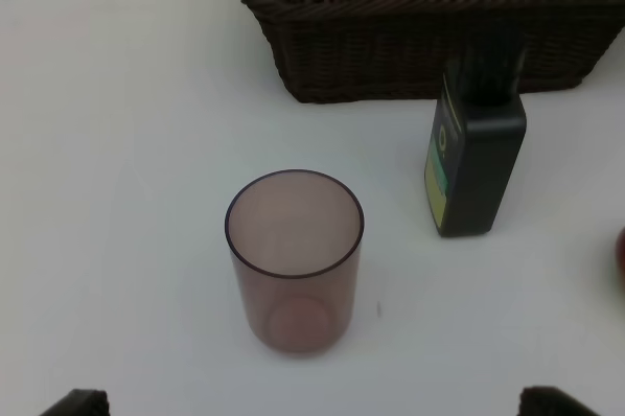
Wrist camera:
Question: Suppose the dark bottle at (480, 124) is to be moved into the mauve cup's column of the photo. Is the needed shift toward the left? Format: JSON
Answer: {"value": "yes"}

Question: If the items were listed from top to bottom as they appear in the image, would the mauve cup come before the dark bottle at (480, 124)? Format: JSON
Answer: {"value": "no"}

Question: In a left-right flipped copy of this image, is the dark bottle at (480, 124) to the left or right of the gripper? Format: JSON
Answer: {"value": "left"}

